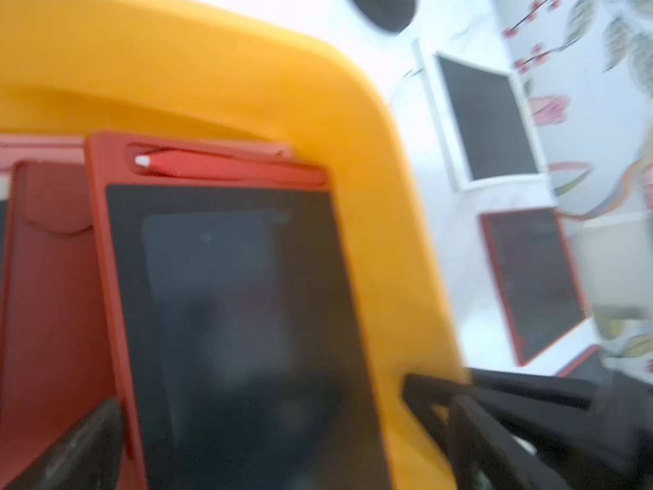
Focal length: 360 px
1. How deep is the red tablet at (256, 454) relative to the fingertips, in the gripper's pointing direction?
Approx. 1.6 centimeters.
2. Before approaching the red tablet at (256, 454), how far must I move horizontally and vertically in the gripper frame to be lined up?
1.2 centimeters to the left and 4.1 centimeters down.
